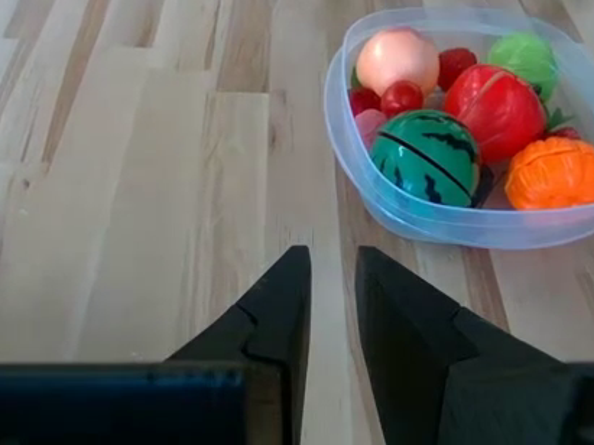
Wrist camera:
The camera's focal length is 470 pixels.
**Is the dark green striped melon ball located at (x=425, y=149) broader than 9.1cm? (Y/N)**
N

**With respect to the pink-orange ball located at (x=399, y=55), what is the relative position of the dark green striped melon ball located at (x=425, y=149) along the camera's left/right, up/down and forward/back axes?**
Right by 0.3cm; down by 6.2cm; back by 4.7cm

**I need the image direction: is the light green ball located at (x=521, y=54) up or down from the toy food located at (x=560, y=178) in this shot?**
Up

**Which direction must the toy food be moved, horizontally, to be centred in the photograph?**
Left

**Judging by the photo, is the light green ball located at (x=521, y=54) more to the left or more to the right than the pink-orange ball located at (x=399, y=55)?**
Right

